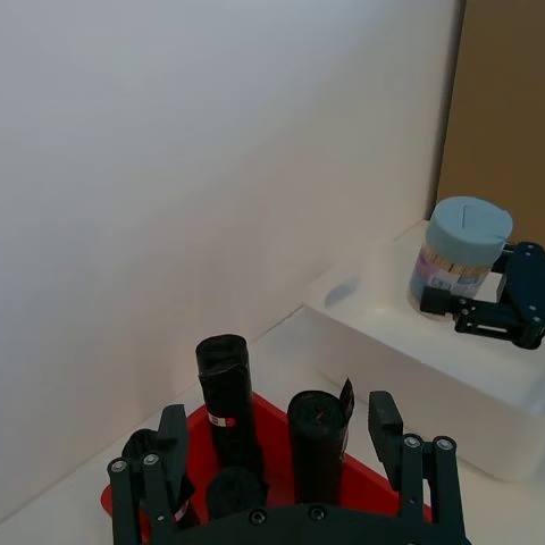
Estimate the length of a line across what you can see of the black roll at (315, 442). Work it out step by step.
Physical size ~ 4.0 cm
Edges: (291, 442), (345, 442)
Apparent size = 345 - 291 = 54 px
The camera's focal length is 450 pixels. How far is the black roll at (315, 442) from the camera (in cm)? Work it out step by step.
Distance = focal length * physical size / apparent size = 450 * 4.0 / 54 = 33.3 cm
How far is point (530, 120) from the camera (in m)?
0.71
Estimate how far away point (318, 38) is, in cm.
54.2
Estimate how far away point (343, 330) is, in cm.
50.8
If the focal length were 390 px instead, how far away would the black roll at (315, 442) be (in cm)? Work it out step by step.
Distance = focal length * physical size / apparent size = 390 * 4.0 / 54 = 28.9 cm
